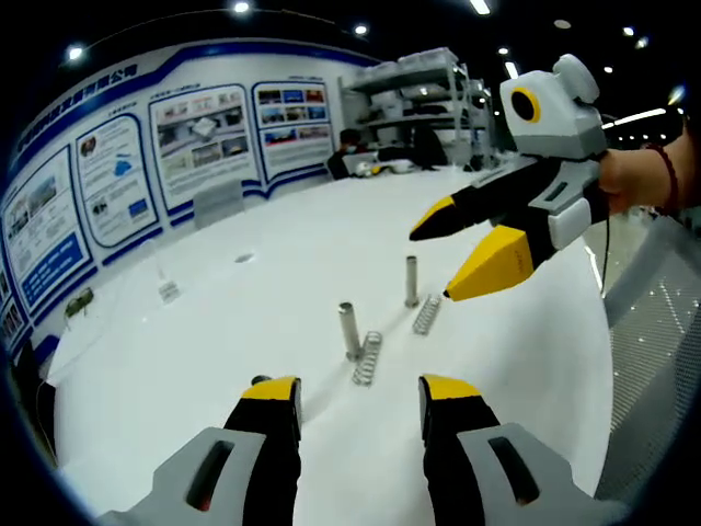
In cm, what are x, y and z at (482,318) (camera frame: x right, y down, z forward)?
(13.3, 5.2, 21.4)

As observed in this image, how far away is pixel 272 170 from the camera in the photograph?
82.99 inches

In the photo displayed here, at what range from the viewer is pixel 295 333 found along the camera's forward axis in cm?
23.7

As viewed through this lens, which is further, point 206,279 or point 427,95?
point 427,95

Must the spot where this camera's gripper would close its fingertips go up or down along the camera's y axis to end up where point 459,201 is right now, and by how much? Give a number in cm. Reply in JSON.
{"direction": "up", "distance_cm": 11.1}

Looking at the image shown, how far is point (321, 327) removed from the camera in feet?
0.80

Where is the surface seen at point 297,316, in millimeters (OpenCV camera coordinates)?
(-69, 56, 264)

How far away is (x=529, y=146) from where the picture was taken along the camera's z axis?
0.401 feet

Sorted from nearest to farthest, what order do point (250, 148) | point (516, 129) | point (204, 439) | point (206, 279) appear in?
point (204, 439) < point (516, 129) < point (206, 279) < point (250, 148)

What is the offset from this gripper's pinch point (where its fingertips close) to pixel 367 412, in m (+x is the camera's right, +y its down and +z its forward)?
(0.005, 0.049, 0.035)

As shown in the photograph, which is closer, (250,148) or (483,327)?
(483,327)

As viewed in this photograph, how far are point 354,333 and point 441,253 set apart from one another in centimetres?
22.8

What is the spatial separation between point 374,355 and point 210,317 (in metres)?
0.24

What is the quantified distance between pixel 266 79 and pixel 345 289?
100.58 inches

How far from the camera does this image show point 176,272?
0.45m

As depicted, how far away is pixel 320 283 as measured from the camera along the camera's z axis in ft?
1.06

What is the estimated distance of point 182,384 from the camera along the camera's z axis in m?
0.17

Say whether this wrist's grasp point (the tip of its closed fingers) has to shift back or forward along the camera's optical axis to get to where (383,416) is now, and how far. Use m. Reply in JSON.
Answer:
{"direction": "forward", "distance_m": 0.029}

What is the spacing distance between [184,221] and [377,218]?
6.263 ft

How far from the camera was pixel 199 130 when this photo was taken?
142.6 centimetres

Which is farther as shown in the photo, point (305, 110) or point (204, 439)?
point (305, 110)

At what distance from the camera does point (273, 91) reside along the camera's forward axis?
1769mm

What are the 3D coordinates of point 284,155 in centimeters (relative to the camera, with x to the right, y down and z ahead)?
(-75.1, -118.9, 214.4)

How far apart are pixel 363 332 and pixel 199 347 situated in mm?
200

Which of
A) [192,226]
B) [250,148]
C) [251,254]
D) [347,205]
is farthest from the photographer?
[250,148]

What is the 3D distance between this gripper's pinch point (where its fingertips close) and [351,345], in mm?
75

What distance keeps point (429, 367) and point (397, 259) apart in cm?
20.1
